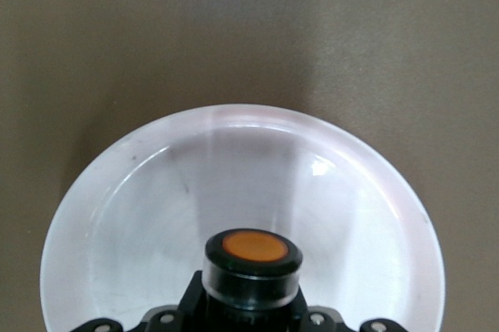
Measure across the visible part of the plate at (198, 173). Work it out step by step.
Real span ≈ 17.3 cm
Edges: (53, 220), (433, 228)
Span in pixels = sqrt((433 - 53)^2 + (228 - 220)^2) = 380 px
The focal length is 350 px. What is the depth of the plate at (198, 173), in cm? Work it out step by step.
Distance from the camera = focal length * real span / span in pixels = 350 * 17.3 / 380 = 15.9 cm
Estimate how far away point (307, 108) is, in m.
0.164
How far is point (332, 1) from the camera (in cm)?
15.3
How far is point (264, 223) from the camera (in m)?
0.170
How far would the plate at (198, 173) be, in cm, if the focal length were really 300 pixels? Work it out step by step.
Distance from the camera = focal length * real span / span in pixels = 300 * 17.3 / 380 = 13.7 cm
